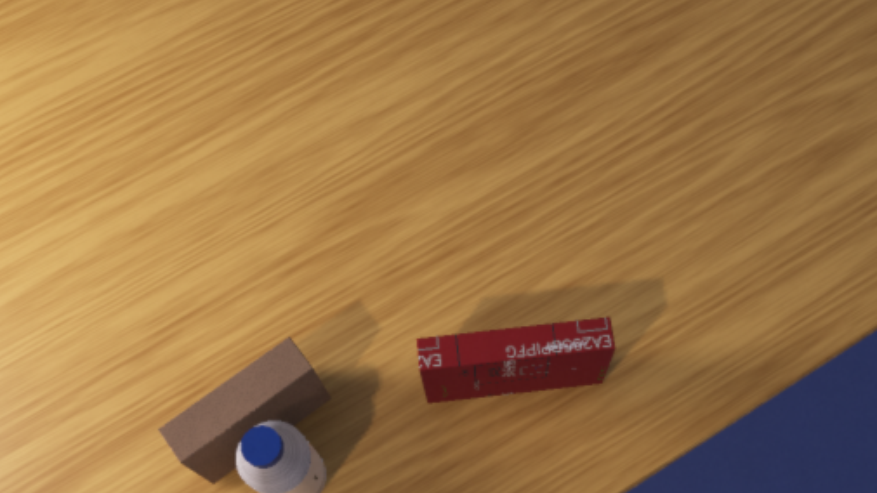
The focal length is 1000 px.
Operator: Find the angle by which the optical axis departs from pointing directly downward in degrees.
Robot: 23 deg
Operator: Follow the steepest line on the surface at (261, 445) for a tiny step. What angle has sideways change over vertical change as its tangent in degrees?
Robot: 90 deg
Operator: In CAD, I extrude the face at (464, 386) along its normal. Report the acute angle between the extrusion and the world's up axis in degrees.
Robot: 90 deg
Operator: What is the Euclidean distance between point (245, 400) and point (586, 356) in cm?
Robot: 27.2 cm
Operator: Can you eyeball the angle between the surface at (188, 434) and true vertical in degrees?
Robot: 90 deg
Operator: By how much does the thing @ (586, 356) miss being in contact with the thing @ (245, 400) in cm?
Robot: 8.4 cm
